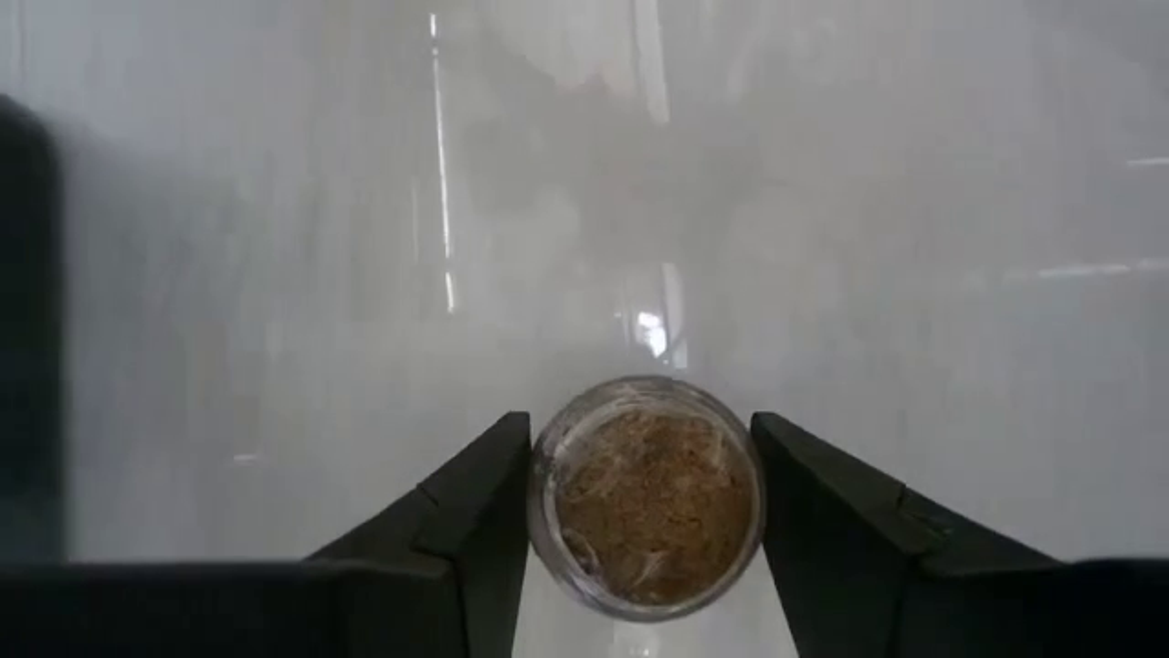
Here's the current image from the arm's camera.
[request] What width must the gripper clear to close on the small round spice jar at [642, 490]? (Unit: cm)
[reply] Close to 3.6 cm.
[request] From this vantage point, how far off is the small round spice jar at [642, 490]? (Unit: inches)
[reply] I'd estimate 3.4 in.
